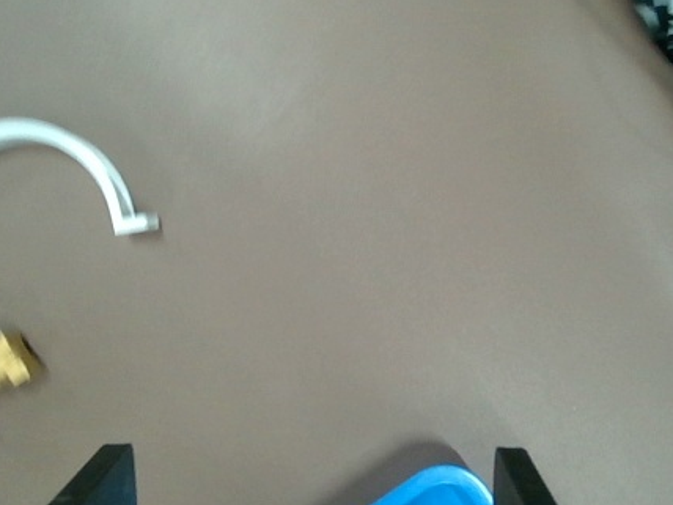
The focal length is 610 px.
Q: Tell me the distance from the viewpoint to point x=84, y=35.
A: Close to 46.8 cm.
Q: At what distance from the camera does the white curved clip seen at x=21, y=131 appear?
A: I'd say 45.7 cm.
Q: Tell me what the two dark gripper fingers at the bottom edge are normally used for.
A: They are normally used for grasping and holding objects.
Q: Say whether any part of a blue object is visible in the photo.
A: Yes, it is.
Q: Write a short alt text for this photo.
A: Small objects on a plain brownish surface
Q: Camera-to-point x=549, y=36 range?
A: That's 46.9 cm.
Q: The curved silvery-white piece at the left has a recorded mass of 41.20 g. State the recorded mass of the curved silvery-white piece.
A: Its recorded mass is 41.20 g.
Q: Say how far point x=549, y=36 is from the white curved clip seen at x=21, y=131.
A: 40.9 cm
